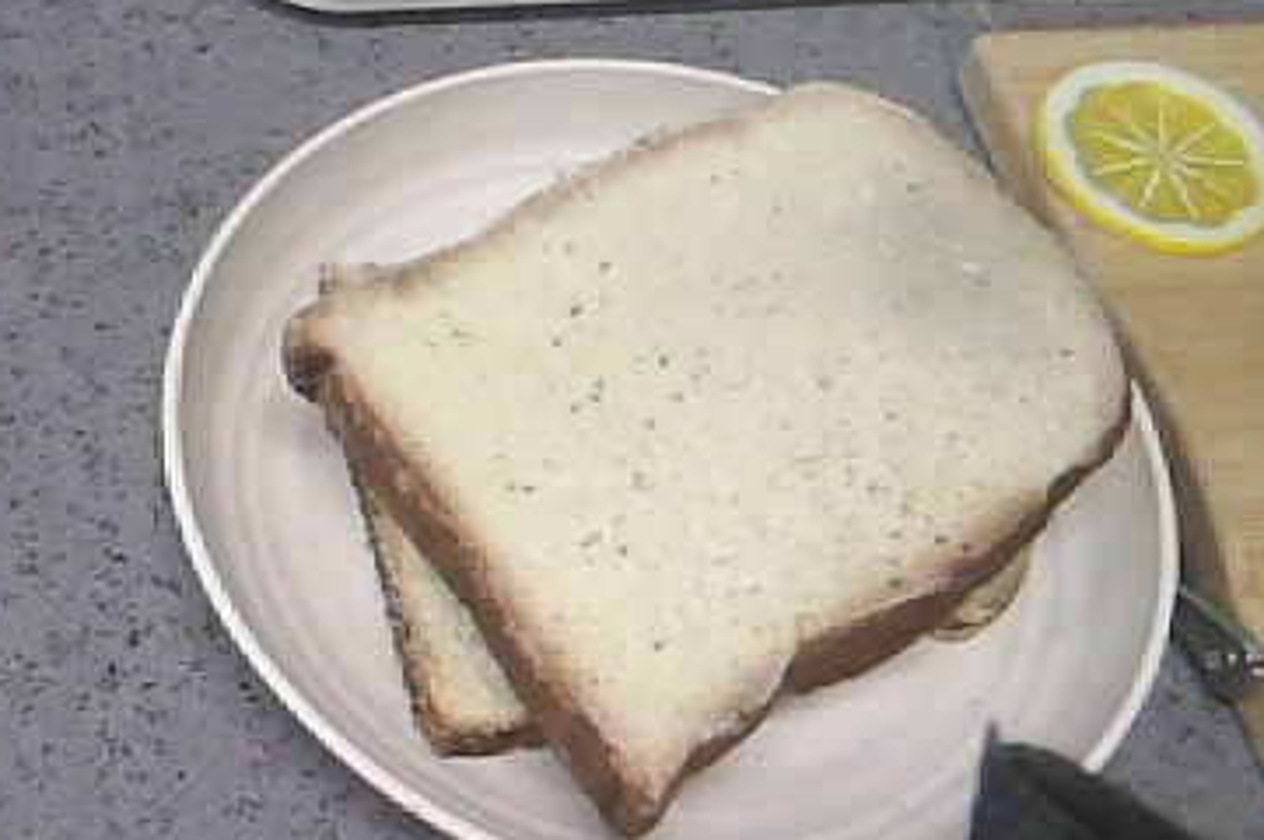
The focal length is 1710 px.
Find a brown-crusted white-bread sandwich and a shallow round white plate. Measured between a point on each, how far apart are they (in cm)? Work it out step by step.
Brown-crusted white-bread sandwich: at (709, 421), depth ≈ 30.4 cm
Shallow round white plate: at (842, 806), depth ≈ 31.6 cm
Offset across the image ≈ 7.5 cm
Depth offset = 31.6 − 30.4 = 1.2 cm
Total distance = √(offset across the image² + depth offset²) = √(7.5² + 1.2²) = 7.6 cm
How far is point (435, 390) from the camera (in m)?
0.30
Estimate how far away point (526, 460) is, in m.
0.30
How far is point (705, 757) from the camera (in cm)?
28.4
